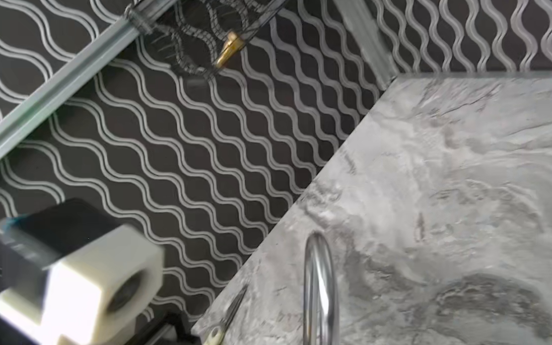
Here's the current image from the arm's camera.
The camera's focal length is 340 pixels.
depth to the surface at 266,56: 68.2 centimeters
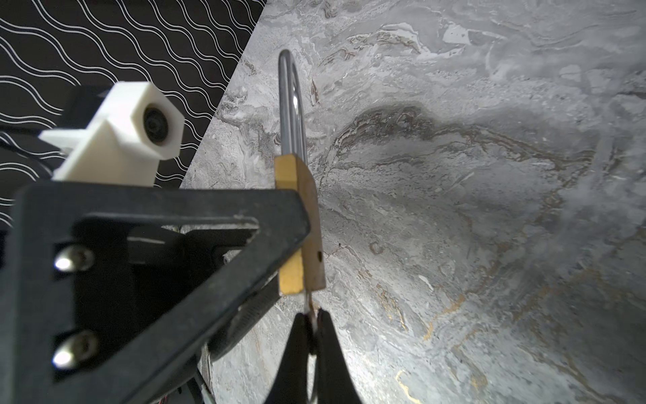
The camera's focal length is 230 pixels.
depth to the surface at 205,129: 58.9 centimeters
